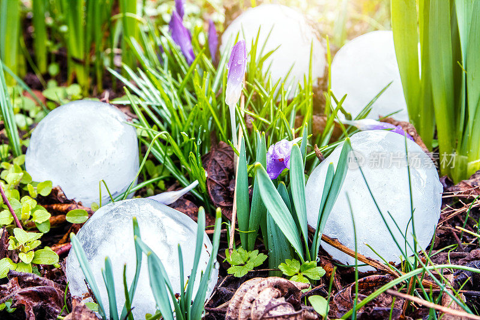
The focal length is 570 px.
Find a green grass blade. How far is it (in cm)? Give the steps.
Position in the image: (243, 195)
Opposite edges: (242, 136), (244, 247)
Size in the image = sqrt((244 - 242)**2 + (247 - 136)**2) = 111 px
Physical size ~ 6.8 cm
Depth = focal length * physical size / size in the image = 570 * 6.8 / 111 = 34.9 cm
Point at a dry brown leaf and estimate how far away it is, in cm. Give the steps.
Position in the image: (221, 176)
Opposite edges: (218, 144), (225, 216)
Size in the image = sqrt((225 - 218)**2 + (216 - 144)**2) = 72 px
Physical size ~ 5.2 cm
Depth = focal length * physical size / size in the image = 570 * 5.2 / 72 = 41.2 cm
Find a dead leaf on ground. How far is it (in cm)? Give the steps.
Position in the image: (268, 301)
Opposite edges: (230, 302), (314, 313)
Size in the image = sqrt((314 - 230)**2 + (313 - 302)**2) = 85 px
Physical size ~ 4.6 cm
Depth = focal length * physical size / size in the image = 570 * 4.6 / 85 = 30.8 cm
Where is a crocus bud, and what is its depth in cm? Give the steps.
Position in the image: (377, 126)
Opposite edges: (342, 120), (413, 138)
Size in the image = sqrt((413 - 342)**2 + (138 - 120)**2) = 73 px
Physical size ~ 5.1 cm
Depth = focal length * physical size / size in the image = 570 * 5.1 / 73 = 39.8 cm
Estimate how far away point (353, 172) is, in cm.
34.3
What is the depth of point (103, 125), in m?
0.397
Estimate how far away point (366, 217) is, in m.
0.336
